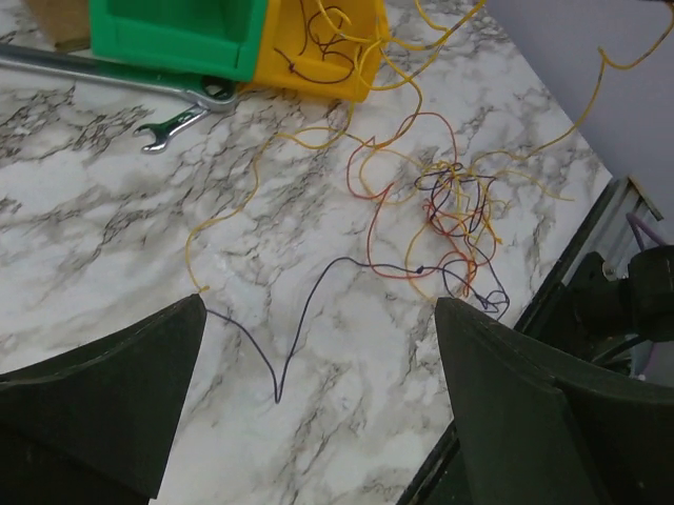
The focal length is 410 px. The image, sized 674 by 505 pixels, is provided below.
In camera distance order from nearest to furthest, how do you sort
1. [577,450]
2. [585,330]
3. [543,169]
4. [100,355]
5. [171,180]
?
1. [577,450]
2. [100,355]
3. [171,180]
4. [585,330]
5. [543,169]

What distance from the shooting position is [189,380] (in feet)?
0.45

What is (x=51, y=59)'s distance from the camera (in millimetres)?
308

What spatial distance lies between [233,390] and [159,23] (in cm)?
31.1

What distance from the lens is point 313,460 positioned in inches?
12.30

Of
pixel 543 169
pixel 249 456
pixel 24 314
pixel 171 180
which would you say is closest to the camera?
pixel 24 314

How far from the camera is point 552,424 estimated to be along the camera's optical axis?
73mm

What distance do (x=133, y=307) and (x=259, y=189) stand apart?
0.14m

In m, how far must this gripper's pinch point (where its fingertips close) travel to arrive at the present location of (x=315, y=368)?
0.20

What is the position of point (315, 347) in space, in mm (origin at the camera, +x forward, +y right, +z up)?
(341, -20, -75)

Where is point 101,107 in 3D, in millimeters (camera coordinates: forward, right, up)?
(321, -187, 118)

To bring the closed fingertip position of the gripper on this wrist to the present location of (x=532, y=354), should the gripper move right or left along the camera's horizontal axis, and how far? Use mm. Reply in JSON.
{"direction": "right", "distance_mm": 50}

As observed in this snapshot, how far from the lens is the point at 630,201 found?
645 millimetres

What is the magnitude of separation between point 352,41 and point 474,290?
0.28 metres

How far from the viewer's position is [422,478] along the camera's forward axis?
34.8cm

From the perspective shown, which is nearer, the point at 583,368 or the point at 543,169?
the point at 583,368

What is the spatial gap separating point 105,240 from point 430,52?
45.4 centimetres

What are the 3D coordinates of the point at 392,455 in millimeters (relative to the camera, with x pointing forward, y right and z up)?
(342, 44, -165)

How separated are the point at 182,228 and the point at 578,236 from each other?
509mm

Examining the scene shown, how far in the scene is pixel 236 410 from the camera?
0.980 feet

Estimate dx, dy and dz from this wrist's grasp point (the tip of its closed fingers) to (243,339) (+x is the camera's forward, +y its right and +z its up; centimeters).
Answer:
(16.8, -6.7, -4.4)

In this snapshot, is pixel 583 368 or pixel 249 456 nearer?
pixel 583 368

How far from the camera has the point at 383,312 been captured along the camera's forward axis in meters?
0.38

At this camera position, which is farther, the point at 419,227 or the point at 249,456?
the point at 419,227

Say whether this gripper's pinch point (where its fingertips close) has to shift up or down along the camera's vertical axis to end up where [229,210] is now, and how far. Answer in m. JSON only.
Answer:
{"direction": "up", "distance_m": 0.058}

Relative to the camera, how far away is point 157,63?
12.49 inches

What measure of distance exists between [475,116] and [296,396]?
0.42 meters
